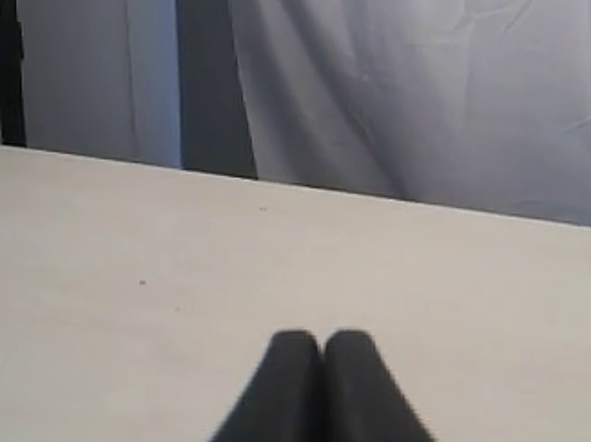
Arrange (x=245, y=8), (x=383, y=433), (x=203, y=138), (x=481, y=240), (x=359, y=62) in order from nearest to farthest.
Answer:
(x=383, y=433), (x=481, y=240), (x=359, y=62), (x=245, y=8), (x=203, y=138)

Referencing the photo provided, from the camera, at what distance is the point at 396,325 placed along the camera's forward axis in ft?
1.826

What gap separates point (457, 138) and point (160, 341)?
42.4 cm

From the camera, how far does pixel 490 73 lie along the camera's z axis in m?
0.805

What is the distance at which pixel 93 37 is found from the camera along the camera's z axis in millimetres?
1087

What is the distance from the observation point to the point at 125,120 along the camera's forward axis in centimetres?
113.7

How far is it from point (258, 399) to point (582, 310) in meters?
0.519

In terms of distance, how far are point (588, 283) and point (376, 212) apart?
0.162 meters

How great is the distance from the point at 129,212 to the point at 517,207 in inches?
15.54

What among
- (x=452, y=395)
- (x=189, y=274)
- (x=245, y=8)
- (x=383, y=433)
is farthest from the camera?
(x=245, y=8)

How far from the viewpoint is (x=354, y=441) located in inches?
3.50

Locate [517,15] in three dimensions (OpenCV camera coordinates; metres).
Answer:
(0.195, -0.181, 0.769)

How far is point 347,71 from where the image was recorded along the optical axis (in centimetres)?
88.6

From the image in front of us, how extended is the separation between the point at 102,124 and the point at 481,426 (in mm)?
787

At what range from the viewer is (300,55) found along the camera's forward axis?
929 millimetres

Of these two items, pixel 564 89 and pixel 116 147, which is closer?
pixel 564 89

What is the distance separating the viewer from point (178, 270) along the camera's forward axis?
598mm

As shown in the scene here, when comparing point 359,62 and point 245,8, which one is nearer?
point 359,62

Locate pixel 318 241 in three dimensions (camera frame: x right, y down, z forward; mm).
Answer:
(16, 15, 638)

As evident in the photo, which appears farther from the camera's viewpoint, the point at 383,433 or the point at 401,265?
the point at 401,265

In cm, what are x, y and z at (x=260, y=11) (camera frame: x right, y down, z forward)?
(-3.7, -22.0, 92.5)

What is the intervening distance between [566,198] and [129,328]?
47.4cm

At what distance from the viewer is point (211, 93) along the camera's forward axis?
1.066 metres
